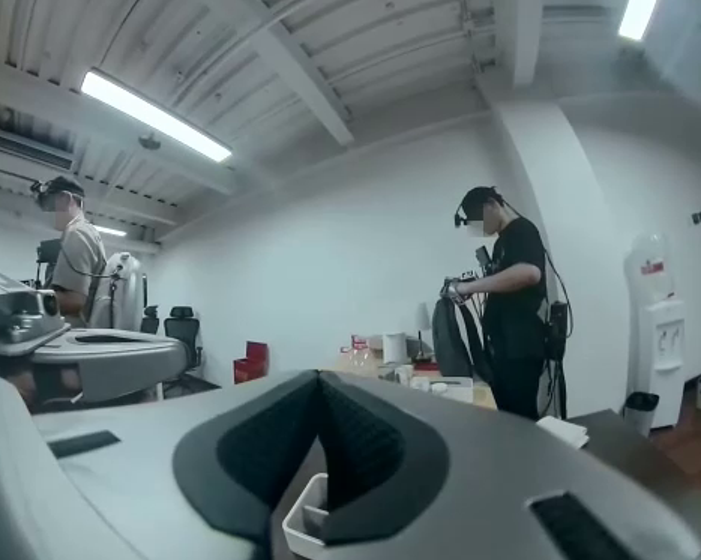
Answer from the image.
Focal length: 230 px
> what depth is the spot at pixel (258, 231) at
2.30 m.
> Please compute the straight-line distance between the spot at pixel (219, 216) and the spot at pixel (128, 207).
1.52 m.
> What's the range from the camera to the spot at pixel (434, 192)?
1.67 m.
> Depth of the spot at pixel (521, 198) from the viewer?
1.42 m.
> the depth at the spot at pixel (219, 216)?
2.58 m.
